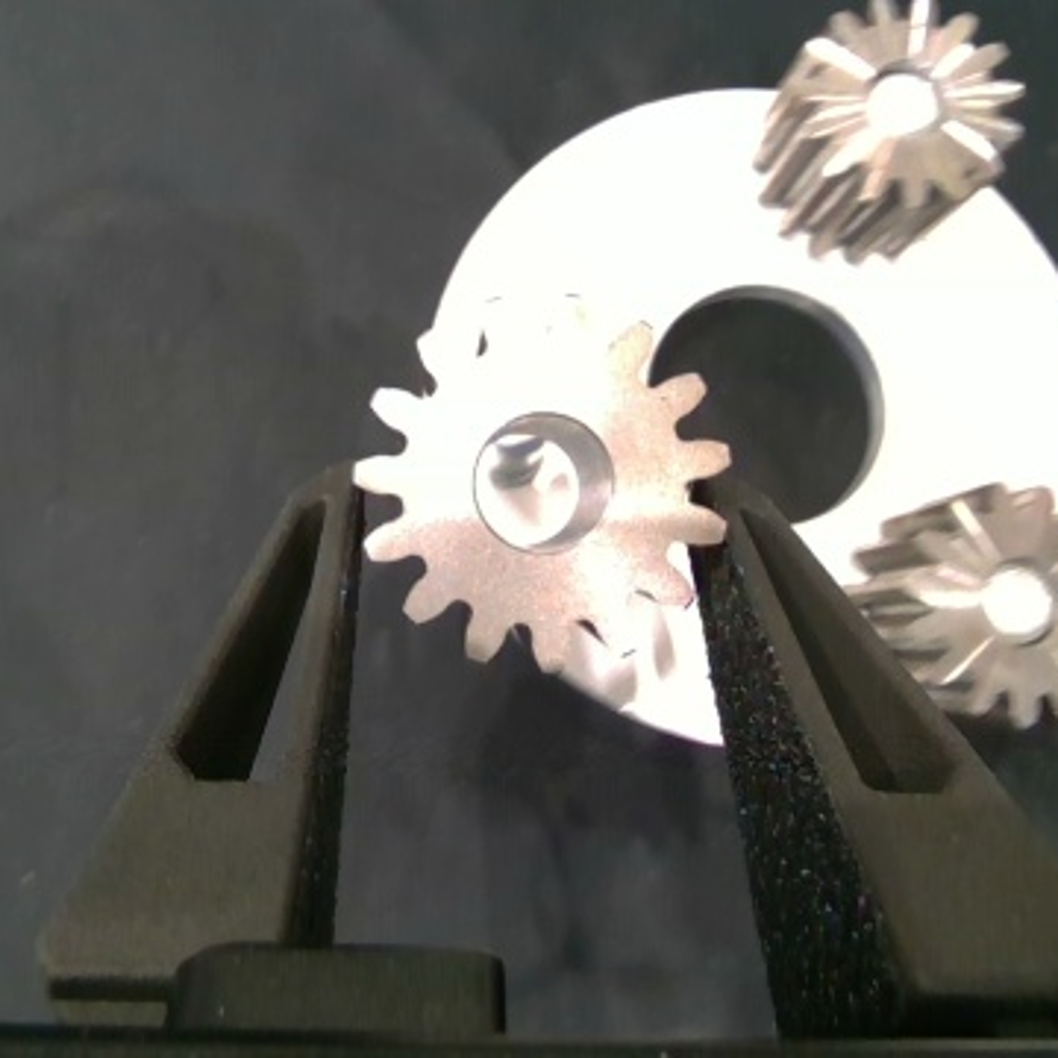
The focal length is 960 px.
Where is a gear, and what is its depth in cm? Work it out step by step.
Location: (556, 542)
Opposite edges: (542, 304), (542, 668)
Size in the image = 668 − 304 = 364 px
Real size ≈ 4.2 cm
Distance = focal length × real size ÷ size in the image = 960 × 4.2 ÷ 364 = 11.1 cm
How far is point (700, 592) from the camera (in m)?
0.115
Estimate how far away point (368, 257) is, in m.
0.210
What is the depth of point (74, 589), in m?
0.198
